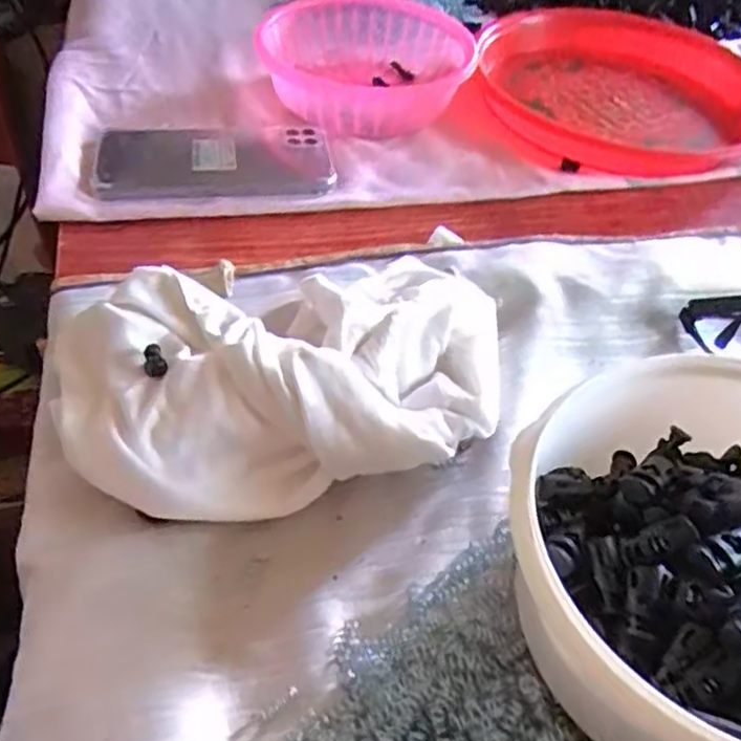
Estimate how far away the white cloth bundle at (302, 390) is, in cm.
34.6
